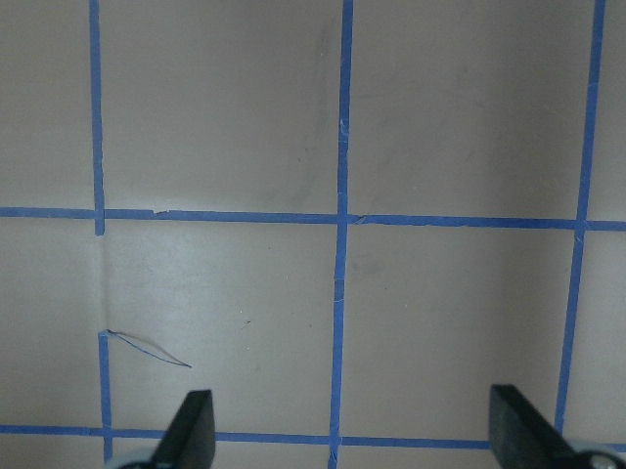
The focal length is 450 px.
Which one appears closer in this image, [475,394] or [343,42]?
[343,42]

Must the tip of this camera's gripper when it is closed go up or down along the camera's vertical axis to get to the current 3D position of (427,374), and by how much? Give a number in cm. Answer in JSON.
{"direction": "down", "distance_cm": 9.0}

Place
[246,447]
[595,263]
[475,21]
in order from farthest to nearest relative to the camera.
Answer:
[246,447] > [595,263] > [475,21]

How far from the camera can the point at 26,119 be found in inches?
17.65

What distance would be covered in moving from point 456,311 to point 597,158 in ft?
0.67

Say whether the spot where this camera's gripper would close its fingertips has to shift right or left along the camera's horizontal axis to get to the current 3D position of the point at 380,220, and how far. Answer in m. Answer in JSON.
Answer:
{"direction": "right", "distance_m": 0.053}

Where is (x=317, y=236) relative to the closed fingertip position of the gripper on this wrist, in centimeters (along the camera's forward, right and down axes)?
(30.0, -0.9, -5.5)

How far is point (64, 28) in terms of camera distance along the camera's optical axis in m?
0.44

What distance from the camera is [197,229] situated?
46.1cm

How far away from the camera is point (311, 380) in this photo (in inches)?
18.94

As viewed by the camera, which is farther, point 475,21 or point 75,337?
point 75,337

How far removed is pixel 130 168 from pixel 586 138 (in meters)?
0.45

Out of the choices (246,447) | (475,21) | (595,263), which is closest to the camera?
(475,21)

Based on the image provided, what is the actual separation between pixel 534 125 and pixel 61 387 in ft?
1.83

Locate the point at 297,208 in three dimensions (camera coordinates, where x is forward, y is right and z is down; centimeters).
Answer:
(45.6, -1.7, -2.6)

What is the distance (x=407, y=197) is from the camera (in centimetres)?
45.3

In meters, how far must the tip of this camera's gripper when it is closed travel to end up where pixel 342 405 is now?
0.35

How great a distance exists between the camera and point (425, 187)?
45.2 centimetres

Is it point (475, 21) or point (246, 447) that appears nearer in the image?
point (475, 21)

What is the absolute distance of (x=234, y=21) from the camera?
433 millimetres

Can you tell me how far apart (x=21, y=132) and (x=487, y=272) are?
48.8 centimetres

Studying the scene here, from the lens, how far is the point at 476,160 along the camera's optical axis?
447 mm

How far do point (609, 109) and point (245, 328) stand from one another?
422mm

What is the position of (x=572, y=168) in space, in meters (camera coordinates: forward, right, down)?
(0.447, 0.254, -0.065)

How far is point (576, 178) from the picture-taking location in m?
0.45

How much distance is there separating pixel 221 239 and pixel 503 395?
36.2 centimetres

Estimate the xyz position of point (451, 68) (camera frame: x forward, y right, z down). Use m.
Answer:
(0.436, 0.131, -0.159)
